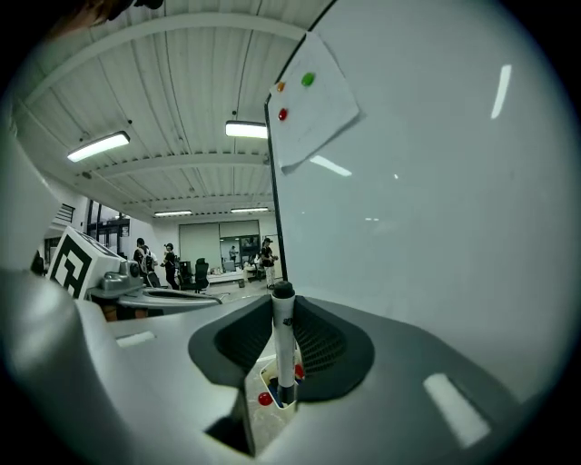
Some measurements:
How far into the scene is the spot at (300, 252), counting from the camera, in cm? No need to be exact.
26 cm
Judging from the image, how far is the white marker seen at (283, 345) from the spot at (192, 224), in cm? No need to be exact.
462 cm
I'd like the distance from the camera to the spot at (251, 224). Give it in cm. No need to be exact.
428 cm
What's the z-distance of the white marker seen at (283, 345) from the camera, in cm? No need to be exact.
10 cm
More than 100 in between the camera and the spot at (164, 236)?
yes
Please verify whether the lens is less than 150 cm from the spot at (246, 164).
no
